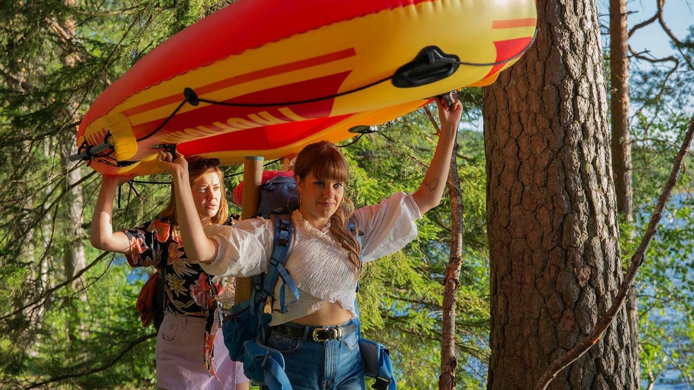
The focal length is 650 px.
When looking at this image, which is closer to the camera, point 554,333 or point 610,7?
point 554,333

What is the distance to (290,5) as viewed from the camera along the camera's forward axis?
1485 mm

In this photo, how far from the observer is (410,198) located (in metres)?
2.05

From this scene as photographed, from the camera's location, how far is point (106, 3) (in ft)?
21.3

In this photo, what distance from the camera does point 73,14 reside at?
4867 mm

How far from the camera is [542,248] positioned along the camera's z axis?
2.50 meters

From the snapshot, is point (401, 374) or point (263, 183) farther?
point (401, 374)

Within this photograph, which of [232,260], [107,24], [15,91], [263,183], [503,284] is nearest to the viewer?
[232,260]

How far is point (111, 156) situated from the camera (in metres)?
1.96

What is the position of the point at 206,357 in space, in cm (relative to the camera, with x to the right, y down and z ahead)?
(-52, 61, 241)

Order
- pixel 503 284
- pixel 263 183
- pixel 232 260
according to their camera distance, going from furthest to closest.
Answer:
1. pixel 503 284
2. pixel 263 183
3. pixel 232 260

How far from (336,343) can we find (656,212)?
107 cm

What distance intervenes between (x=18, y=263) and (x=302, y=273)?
4.40 meters

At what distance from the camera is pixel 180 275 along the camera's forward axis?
7.97 ft

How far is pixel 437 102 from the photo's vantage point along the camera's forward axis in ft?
6.63

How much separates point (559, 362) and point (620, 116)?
18.2 ft

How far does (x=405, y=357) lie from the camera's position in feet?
18.5

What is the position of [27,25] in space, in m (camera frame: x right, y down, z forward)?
(-2.47, -1.31, 5.00)

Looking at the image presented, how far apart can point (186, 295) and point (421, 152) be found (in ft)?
14.1

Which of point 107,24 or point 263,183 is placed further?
point 107,24

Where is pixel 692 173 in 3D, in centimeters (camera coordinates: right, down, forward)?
(533, -34, 996)

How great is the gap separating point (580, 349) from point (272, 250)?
3.47 feet

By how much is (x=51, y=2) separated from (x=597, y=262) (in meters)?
4.25
